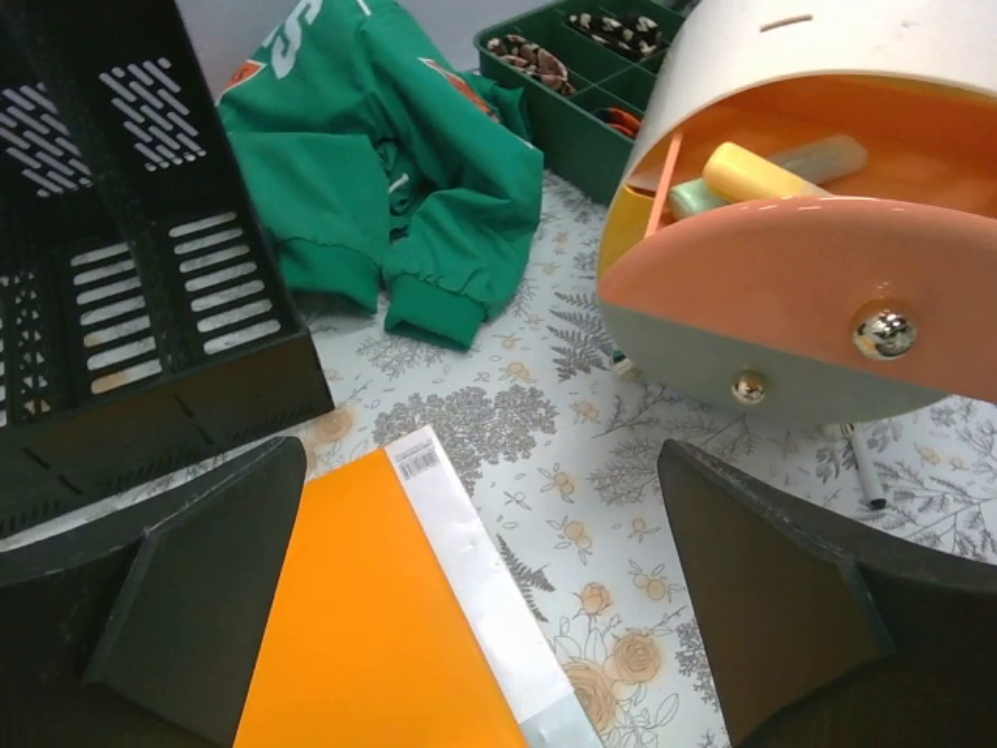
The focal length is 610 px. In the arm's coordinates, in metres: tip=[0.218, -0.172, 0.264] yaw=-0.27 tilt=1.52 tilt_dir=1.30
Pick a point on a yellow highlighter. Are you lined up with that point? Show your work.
Yellow highlighter: pixel (739, 175)
Spot straight below the gripper: (460, 663)
Gap right in the image ≈ 0.114 m
Gap up in the image ≈ 0.159 m
Image right, in the arm's axes = (cos(yaw), sin(yaw)) = (cos(-0.27), sin(-0.27)) = (0.964, -0.267)
Image up, in the arm's axes = (-sin(yaw), cos(yaw)) = (0.267, 0.964)
Move = gap right · image right + gap up · image up = 0.114 · (0.964, -0.267) + 0.159 · (0.267, 0.964) = (0.152, 0.123) m
Goal = tip + move = (0.218, -0.172) + (0.152, 0.123) = (0.370, -0.049) m
Distance to move = √(0.152² + 0.123²) = 0.196 m
Lined up (within 0.02 m)? 0.196 ≥ 0.02, so no
